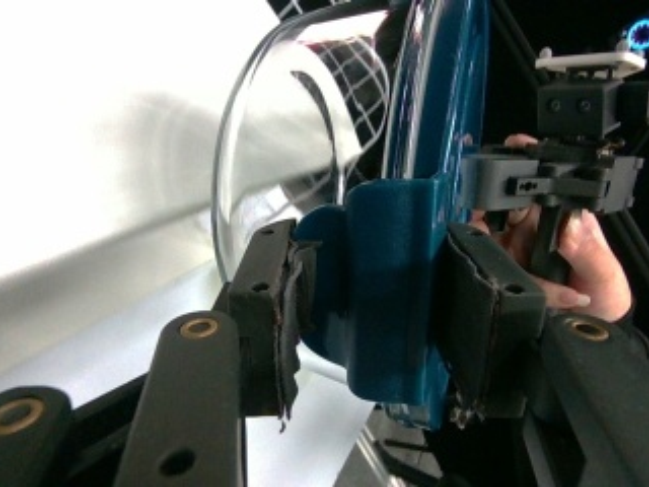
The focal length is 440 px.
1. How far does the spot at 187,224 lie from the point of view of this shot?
about 16.6 in
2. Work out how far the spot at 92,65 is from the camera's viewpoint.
about 16.9 in
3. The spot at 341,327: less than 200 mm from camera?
yep
